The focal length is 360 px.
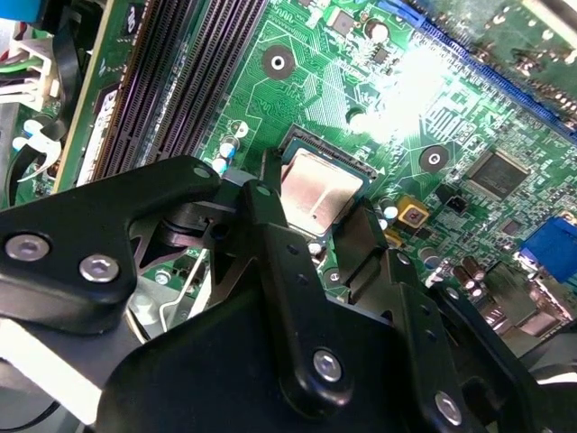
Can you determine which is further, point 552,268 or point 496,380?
point 552,268

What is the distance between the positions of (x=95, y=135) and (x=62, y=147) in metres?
0.019

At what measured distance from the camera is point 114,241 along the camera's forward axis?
7.1cm

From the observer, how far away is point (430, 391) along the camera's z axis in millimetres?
70

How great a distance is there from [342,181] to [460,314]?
0.213 ft

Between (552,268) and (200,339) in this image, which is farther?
(552,268)

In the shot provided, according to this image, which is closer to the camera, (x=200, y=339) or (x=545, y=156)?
(x=200, y=339)

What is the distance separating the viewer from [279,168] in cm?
13.6

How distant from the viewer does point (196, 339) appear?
2.47 inches

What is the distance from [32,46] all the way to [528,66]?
13.7 cm

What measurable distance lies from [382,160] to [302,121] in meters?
0.038

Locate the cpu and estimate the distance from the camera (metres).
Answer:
(317, 190), 0.147 metres

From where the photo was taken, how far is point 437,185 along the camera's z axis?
0.513ft

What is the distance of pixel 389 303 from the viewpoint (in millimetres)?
100

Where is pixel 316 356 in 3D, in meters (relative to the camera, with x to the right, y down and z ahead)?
(0.005, 0.025, 0.063)

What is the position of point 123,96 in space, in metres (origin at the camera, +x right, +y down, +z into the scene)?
(-0.060, -0.043, 0.129)

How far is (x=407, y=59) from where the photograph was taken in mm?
129

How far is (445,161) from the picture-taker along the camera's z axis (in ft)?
0.493
